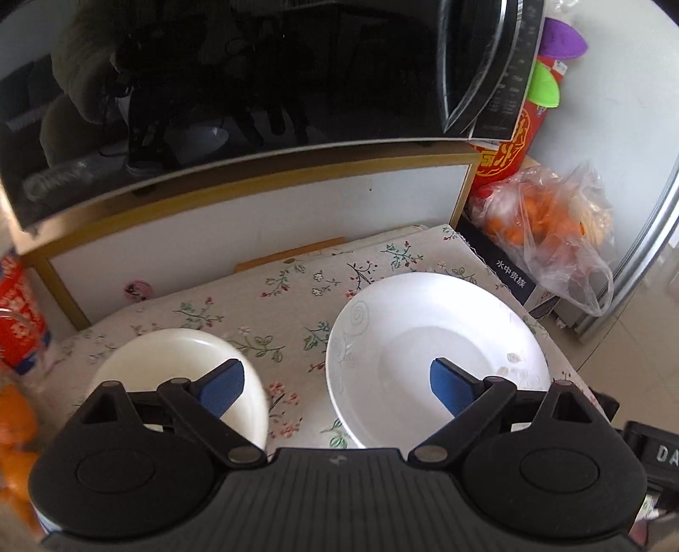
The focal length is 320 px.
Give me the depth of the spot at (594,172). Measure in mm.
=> 418 mm
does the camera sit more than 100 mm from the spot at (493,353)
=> Yes
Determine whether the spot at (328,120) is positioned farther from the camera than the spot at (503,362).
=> No
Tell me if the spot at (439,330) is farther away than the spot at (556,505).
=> Yes
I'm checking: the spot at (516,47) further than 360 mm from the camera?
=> No
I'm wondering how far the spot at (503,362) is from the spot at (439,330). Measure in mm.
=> 63 mm
